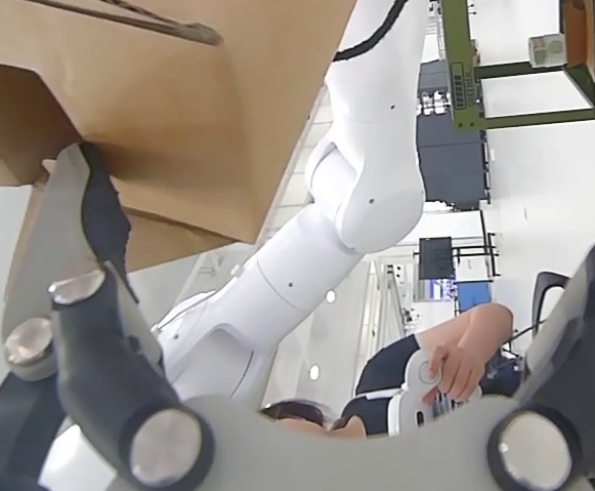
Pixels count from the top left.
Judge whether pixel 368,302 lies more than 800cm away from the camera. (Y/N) N
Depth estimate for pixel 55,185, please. 10.9cm from the camera.
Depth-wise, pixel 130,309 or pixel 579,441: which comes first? Pixel 579,441 is in front.
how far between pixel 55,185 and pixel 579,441 Estimated: 10.4cm.
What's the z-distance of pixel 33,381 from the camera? About 8.6cm from the camera.
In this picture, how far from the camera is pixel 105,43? 9.2cm.
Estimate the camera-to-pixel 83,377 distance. Around 7.6cm.
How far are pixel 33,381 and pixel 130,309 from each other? That's roughly 1.6cm.
